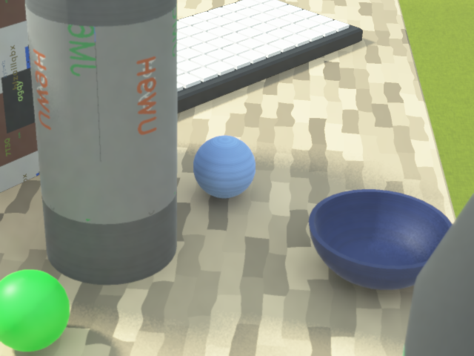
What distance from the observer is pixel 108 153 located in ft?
1.484

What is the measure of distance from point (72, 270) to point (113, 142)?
0.282 ft

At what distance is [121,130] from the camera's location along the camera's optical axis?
448mm

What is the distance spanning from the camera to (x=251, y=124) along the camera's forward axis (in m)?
0.674

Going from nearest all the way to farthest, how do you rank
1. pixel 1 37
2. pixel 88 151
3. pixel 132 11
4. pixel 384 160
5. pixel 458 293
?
pixel 458 293
pixel 132 11
pixel 88 151
pixel 1 37
pixel 384 160

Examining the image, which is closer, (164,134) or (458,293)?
(458,293)

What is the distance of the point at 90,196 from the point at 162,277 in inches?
2.67

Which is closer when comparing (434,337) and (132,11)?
(434,337)

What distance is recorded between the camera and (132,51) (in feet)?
1.411

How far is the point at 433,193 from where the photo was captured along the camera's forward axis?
592 millimetres

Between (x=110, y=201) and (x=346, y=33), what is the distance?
407mm

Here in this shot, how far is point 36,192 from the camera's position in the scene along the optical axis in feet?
1.891

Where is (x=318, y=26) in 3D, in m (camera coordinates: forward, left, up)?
(0.815, -0.074, 0.138)

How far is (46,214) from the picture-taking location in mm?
493

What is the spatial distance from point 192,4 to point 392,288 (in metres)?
0.506

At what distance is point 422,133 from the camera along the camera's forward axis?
67.0 centimetres

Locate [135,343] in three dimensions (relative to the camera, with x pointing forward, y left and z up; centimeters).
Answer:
(45.2, 5.2, -8.4)
